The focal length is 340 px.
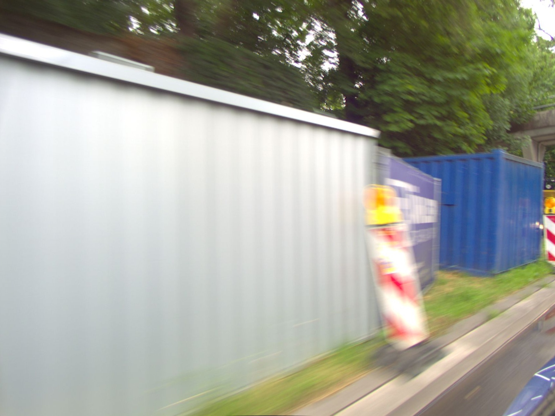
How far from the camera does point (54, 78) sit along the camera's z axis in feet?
5.60

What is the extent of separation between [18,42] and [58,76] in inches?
8.0

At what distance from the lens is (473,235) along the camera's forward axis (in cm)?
765

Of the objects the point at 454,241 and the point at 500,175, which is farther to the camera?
the point at 454,241

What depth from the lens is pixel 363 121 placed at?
321 centimetres

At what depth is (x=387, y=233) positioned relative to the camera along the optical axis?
127 inches

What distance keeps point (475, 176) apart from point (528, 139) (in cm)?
1201

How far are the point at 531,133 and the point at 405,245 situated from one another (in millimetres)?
13889

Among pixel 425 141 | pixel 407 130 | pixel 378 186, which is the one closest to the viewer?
pixel 378 186

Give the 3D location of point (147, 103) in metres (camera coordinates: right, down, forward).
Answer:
(-0.78, -0.60, 2.03)

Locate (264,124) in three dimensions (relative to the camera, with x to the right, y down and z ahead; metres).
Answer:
(-0.10, -0.62, 2.64)

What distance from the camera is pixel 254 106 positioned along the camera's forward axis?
2.49m

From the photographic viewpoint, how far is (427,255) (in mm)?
5322

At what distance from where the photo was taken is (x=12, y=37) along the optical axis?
1.55 meters

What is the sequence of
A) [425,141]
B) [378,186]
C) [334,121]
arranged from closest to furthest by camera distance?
1. [334,121]
2. [378,186]
3. [425,141]

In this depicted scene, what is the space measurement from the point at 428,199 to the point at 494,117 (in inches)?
440

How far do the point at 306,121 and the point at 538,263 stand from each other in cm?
708

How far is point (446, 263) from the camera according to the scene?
284 inches

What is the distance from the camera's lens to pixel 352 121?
3.26 m

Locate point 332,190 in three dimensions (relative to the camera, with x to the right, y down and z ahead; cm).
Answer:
(49, -15, 308)

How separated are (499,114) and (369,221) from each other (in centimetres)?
1400

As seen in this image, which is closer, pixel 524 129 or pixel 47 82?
pixel 47 82

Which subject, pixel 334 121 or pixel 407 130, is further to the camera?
pixel 407 130
